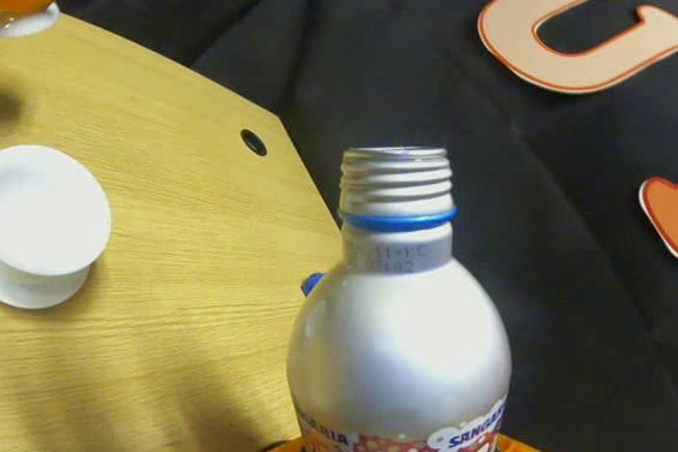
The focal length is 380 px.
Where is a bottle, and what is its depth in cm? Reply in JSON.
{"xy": [399, 356], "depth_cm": 8.2}
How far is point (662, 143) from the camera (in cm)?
34.3
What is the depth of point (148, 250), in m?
0.278
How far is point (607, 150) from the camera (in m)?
0.373
